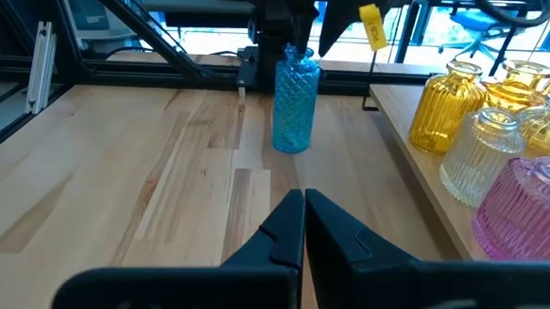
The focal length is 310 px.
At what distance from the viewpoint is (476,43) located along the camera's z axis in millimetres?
3096

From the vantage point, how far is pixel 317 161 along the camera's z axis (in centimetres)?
41.0

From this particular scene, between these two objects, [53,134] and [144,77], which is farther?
[144,77]

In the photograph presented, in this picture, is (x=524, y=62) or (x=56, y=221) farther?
(x=524, y=62)

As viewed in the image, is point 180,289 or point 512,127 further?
point 512,127

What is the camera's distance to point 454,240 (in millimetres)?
268

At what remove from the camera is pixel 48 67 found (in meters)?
0.489

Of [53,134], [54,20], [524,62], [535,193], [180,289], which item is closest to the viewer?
[180,289]

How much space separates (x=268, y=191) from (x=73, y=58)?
43.9 cm

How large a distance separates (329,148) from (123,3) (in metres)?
0.402

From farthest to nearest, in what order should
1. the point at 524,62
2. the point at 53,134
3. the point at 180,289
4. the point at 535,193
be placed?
the point at 53,134 → the point at 524,62 → the point at 535,193 → the point at 180,289

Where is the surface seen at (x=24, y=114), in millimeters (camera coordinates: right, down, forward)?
(-383, -61, 461)

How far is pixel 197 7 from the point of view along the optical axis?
0.821 meters

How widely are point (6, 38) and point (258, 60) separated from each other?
8.544 feet

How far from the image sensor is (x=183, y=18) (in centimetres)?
84.7

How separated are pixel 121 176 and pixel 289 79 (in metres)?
0.232

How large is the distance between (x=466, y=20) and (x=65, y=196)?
3.728 meters

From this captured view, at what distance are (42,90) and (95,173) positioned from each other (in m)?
0.225

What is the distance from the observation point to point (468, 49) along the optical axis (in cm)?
317.3

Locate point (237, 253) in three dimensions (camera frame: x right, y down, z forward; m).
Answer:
(-0.008, 0.020, 0.063)

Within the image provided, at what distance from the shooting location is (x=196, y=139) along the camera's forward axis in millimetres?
437

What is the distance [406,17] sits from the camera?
2459 millimetres

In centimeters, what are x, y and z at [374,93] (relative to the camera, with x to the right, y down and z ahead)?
(15.8, -9.8, 48.3)
